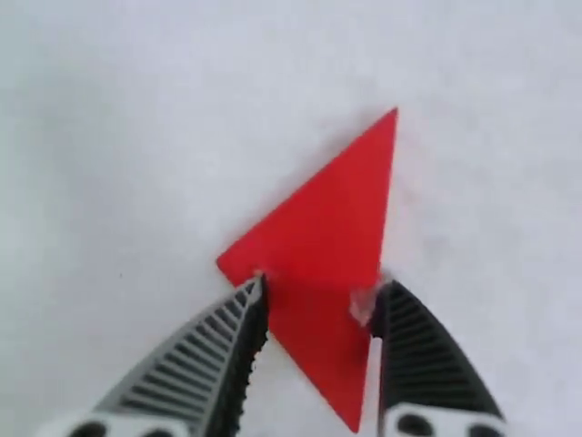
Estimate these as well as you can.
How far does pixel (472, 54) lie from the point of view of this shot, in cm?
9.8

How far away from the viewer does pixel (135, 166) sit, in cm?
11.6

What's the camera's distance to pixel (203, 223), in cm?
12.0

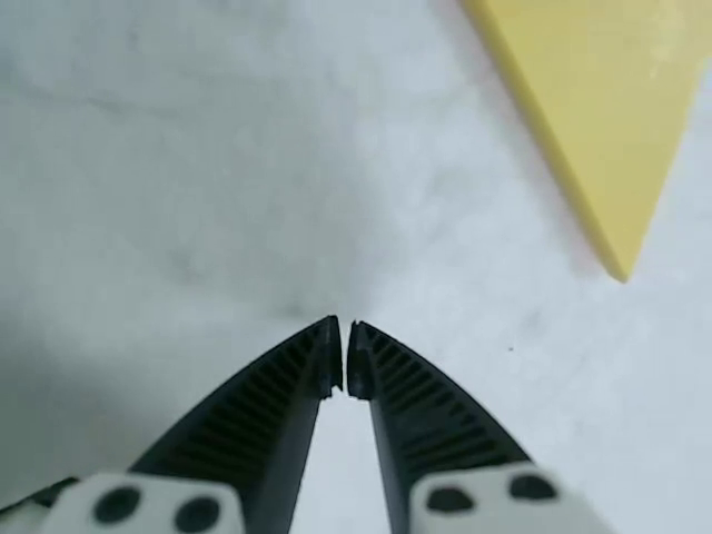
How far does pixel (671, 299) lie from the point of view of this shot, in cm?
14.0

How far away from the viewer does pixel (227, 329) sit, in cm?
13.4

What's the camera's distance to pixel (161, 167), in cm?
12.0

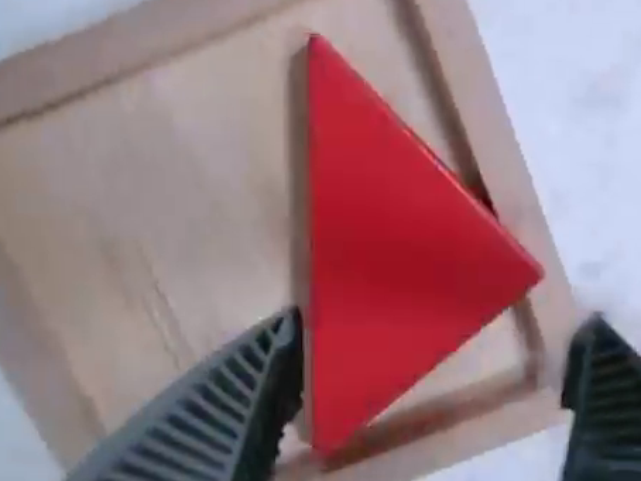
How far does pixel (561, 155) lie from the point of view of this shot, in cm?
14.1

How far away from the viewer does pixel (10, 20) sit, in cm?
13.1

What's the camera's distance to pixel (283, 24), in cm?
13.0

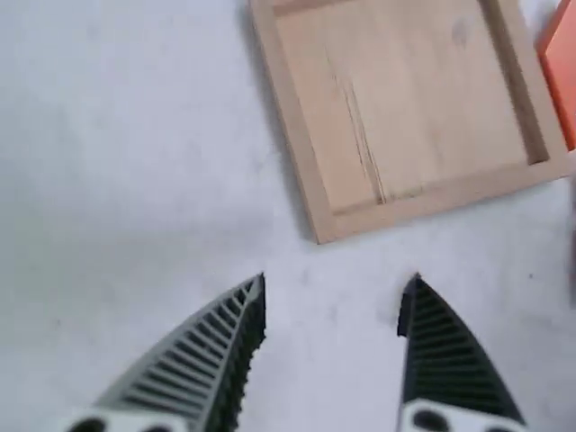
How far does pixel (263, 191) lie from the point of view of this shot, in cm?
17.8

How far away from the viewer does pixel (481, 371) sit, in cm?
8.8

What's the camera's distance to pixel (303, 94), in cm?
17.6

